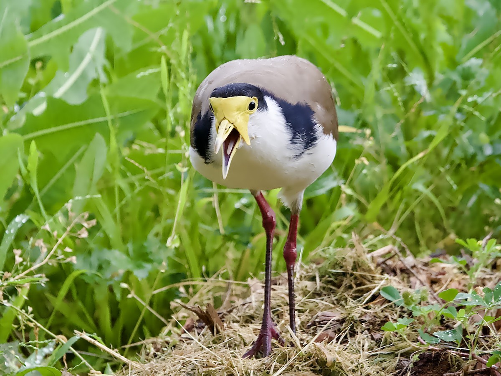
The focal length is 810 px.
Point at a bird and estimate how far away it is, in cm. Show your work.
Position in the image: (267, 147)
Edges: (259, 59), (269, 353)
Apparent size = sqrt((269 - 259)**2 + (353 - 59)**2) = 294 px
Real size ~ 27.0 cm
Distance = focal length * real size / apparent size = 810 * 27.0 / 294 = 74.4 cm
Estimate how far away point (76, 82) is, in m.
1.039
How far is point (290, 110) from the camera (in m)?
0.744
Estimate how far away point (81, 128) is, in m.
0.998
